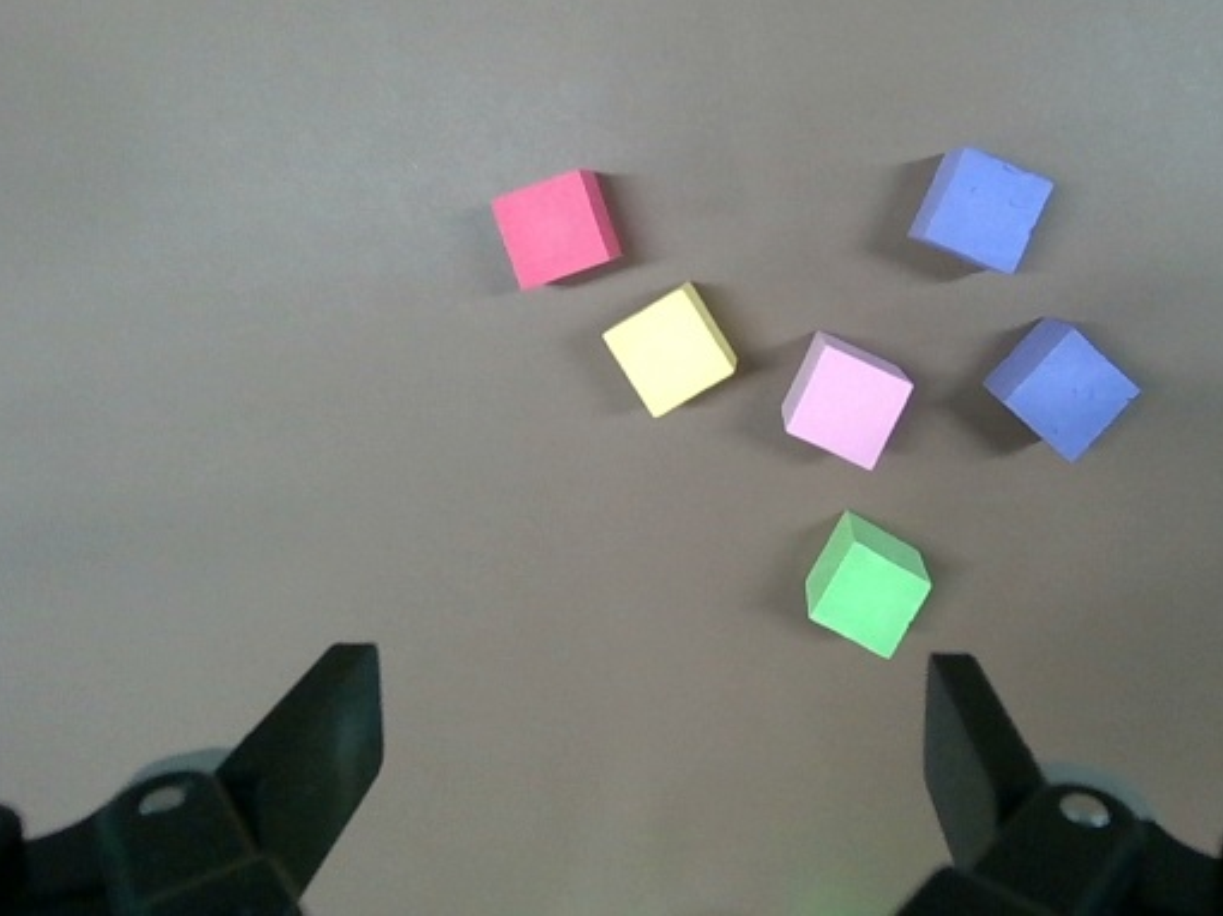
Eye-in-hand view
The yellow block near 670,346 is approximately 6.3 cm in width.
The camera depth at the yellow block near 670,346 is 57.9 cm.
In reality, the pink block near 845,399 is 6.7 cm wide.
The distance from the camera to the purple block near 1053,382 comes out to 57.2 cm.
